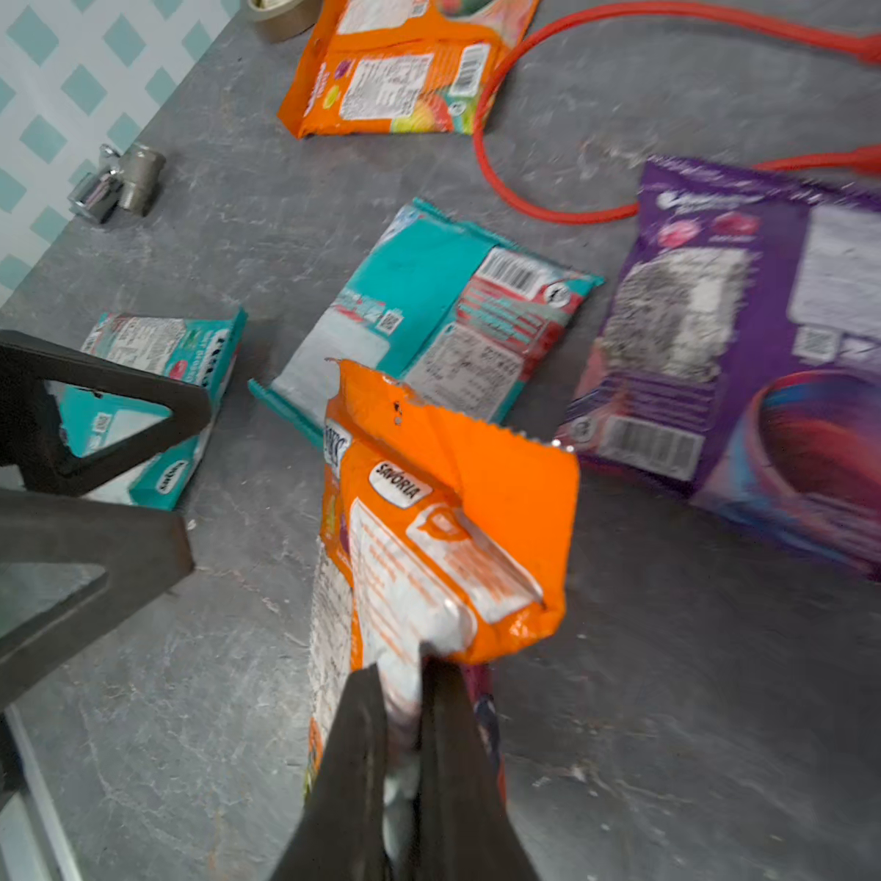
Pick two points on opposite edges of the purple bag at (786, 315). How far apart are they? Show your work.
Actual size: about 14.7 cm
Edges: (741, 523), (816, 184)
Apparent size = sqrt((816 - 741)^2 + (523 - 184)^2) = 347 px
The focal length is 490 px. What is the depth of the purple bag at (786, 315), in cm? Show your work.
Distance = focal length * actual size / apparent size = 490 * 14.7 / 347 = 20.8 cm
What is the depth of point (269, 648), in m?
0.262
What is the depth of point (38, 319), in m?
0.438
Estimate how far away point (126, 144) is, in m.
0.525
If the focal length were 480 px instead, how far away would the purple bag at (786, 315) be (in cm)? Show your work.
Distance = focal length * actual size / apparent size = 480 * 14.7 / 347 = 20.3 cm
